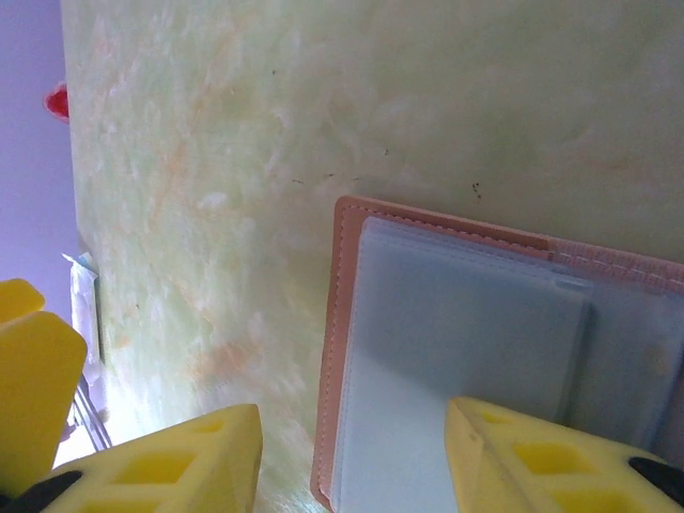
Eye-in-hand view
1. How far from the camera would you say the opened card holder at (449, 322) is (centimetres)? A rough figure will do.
about 10 cm
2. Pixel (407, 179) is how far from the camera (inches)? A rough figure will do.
about 4 in
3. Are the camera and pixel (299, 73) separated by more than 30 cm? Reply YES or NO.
NO
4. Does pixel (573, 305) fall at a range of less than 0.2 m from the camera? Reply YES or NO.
YES
